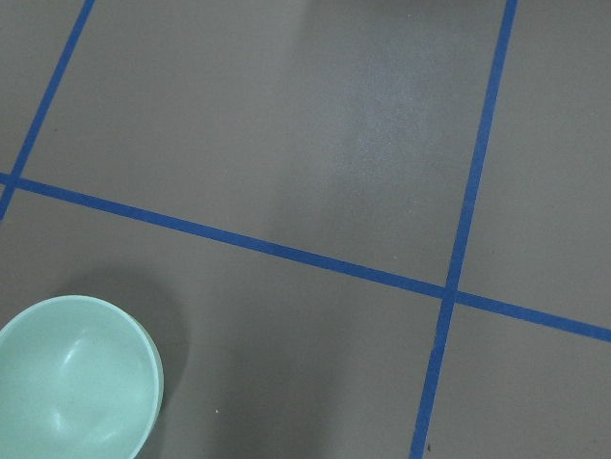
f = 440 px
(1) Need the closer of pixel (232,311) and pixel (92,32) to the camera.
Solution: Pixel (232,311)
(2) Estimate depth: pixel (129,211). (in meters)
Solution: 0.394m
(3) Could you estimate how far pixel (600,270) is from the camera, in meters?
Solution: 0.366m
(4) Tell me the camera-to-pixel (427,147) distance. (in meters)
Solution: 0.393m
